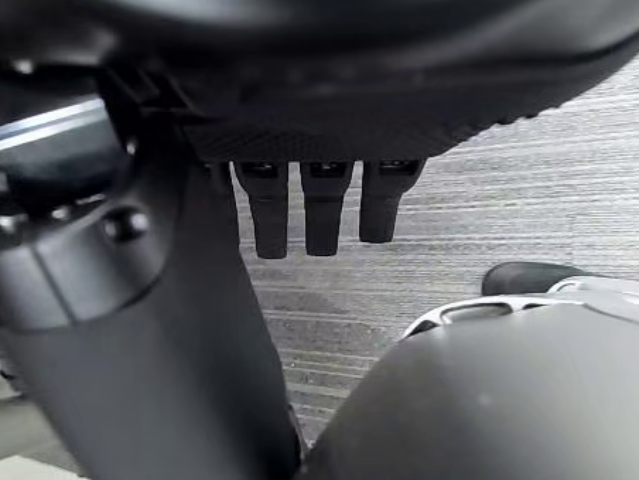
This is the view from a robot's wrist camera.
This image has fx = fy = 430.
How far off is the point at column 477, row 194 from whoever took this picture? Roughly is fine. 23 inches
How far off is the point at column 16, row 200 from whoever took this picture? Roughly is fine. 2 inches
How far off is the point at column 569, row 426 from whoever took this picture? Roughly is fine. 3 inches
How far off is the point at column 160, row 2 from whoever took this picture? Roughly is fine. 2 inches
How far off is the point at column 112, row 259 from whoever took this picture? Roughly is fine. 2 inches
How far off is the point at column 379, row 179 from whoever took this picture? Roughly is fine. 5 inches
